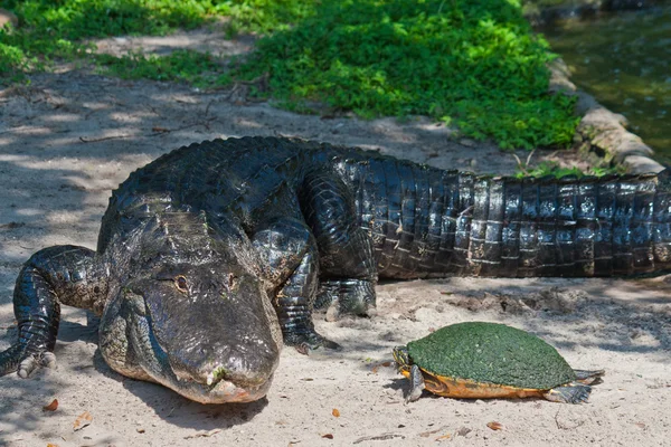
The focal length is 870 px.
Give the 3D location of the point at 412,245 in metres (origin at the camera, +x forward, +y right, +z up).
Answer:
(6.02, 0.53, -0.15)

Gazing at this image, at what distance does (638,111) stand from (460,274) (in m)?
4.44

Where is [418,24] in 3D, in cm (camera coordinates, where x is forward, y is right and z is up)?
(1015, 97, 232)

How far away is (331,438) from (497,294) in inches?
85.0

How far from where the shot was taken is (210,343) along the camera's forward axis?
12.3ft

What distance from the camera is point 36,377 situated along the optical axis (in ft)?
14.2

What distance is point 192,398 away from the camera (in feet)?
12.4

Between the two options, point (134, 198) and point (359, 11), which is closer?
point (134, 198)

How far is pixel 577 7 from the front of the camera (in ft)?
45.8

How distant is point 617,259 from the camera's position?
5.79 metres

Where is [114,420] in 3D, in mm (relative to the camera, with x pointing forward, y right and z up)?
(3936, -996, -890)

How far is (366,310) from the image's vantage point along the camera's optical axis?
217 inches

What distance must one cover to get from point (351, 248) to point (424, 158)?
2.30 meters

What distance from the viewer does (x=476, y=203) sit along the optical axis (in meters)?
6.00

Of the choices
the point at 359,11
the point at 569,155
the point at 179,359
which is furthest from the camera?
the point at 359,11

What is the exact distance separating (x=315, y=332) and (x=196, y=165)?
126cm

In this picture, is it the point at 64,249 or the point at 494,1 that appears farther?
the point at 494,1

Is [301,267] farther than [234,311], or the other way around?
[301,267]

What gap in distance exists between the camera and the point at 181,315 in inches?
157

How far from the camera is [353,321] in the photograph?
5359mm

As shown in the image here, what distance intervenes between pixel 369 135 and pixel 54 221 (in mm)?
3165

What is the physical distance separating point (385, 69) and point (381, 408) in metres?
5.80

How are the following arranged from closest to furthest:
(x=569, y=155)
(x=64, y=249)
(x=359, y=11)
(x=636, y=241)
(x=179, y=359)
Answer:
(x=179, y=359) < (x=64, y=249) < (x=636, y=241) < (x=569, y=155) < (x=359, y=11)
